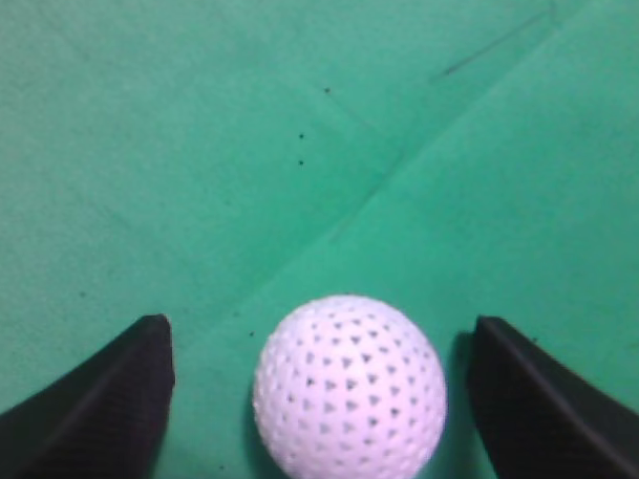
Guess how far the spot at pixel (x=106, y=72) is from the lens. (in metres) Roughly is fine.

0.12m from the camera.

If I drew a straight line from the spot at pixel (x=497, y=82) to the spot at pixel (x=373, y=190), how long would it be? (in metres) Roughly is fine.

It's about 0.04m.

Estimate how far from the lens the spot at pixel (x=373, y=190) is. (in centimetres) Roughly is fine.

13cm or so.

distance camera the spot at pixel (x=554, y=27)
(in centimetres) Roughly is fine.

Looks like 12cm.

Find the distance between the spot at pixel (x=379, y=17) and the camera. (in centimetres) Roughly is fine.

Its depth is about 12cm.

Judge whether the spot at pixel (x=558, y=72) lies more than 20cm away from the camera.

Nope

